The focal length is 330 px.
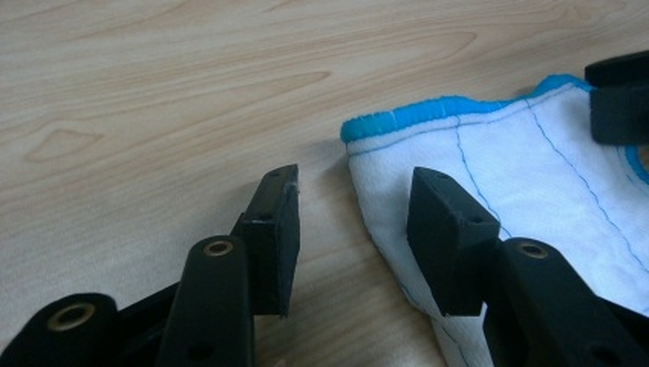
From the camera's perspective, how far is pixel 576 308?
5.3 centimetres

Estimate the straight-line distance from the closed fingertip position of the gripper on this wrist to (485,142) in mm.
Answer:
49

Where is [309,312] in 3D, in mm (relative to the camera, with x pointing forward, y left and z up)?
(97, 4, -38)

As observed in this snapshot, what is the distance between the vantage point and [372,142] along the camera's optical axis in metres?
0.098

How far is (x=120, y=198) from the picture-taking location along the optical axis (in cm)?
10.3

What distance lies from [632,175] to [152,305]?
0.182 metres

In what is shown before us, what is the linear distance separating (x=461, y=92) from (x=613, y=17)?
16.9 cm

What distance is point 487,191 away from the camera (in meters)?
0.107

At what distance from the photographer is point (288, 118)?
5.15 inches

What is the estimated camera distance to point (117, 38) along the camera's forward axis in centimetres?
13.3

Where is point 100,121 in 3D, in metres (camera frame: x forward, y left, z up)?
(0.114, 0.078, 0.022)

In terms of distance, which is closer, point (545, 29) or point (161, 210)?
point (161, 210)

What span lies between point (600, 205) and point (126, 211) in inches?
6.30

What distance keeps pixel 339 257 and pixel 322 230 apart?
11mm

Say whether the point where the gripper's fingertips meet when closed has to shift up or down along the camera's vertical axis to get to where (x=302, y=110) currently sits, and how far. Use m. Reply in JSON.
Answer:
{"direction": "up", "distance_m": 0.031}

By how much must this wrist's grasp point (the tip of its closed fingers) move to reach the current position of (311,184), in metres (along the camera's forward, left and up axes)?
(0.007, 0.015, 0.002)

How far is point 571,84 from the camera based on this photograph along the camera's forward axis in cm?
14.9

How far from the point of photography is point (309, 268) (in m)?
0.104

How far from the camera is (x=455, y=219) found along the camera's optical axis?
70 mm

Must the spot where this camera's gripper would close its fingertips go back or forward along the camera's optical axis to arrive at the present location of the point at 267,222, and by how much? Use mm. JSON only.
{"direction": "back", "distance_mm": 43}

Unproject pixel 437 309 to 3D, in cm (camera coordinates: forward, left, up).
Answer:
(9.4, -3.2, -3.6)

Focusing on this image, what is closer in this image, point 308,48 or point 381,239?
point 381,239

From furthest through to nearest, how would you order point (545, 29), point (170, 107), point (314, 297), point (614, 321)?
point (545, 29), point (170, 107), point (314, 297), point (614, 321)

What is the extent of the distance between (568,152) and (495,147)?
3.9cm

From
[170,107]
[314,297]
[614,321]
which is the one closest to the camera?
[614,321]

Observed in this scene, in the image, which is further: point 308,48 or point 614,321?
point 308,48
